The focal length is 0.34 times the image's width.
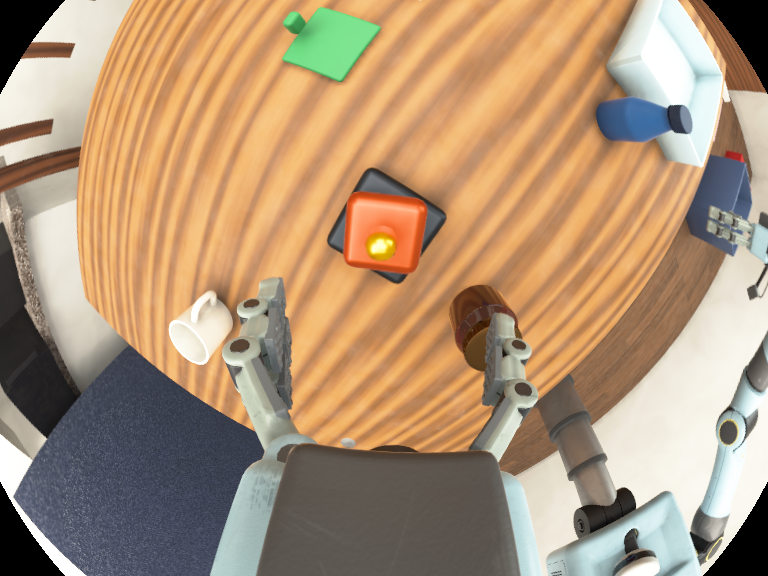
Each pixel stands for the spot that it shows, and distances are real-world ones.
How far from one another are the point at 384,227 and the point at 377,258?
1.26 inches

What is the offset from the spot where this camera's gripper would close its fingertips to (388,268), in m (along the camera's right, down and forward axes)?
(0.002, -0.039, 0.135)

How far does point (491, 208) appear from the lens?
28.8 cm

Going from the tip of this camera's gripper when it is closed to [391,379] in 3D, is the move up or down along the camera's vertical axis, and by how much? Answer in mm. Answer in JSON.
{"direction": "down", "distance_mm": 138}

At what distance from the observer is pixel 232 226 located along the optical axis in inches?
12.47

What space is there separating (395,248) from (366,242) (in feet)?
0.087

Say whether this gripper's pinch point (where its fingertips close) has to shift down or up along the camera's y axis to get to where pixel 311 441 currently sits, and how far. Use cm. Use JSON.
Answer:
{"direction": "down", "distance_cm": 1.9}

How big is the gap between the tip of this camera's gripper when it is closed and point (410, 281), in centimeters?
19.8

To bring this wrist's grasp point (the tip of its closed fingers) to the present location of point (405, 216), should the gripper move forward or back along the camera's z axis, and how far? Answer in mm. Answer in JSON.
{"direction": "forward", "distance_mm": 107}

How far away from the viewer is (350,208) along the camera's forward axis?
254 mm

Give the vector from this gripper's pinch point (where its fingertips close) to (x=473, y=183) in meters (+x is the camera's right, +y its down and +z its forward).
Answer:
(0.103, -0.141, 0.132)

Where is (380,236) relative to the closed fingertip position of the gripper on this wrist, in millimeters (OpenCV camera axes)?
(-6, -63, 78)

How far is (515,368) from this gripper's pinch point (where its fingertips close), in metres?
0.073

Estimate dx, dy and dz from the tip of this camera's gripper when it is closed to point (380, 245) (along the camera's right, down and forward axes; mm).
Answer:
(-6, -55, 77)

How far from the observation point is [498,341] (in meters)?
0.119

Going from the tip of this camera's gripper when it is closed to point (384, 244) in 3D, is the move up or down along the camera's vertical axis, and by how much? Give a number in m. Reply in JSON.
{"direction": "up", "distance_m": 0.055}

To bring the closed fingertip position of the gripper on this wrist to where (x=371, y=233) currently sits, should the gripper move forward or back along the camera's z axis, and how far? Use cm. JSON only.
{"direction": "forward", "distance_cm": 8.4}

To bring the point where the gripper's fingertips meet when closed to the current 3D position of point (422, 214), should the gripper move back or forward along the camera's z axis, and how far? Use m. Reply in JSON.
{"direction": "forward", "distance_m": 0.107}

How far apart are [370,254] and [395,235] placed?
0.032 meters

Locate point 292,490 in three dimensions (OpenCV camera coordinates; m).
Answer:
(-0.012, 0.026, 0.024)
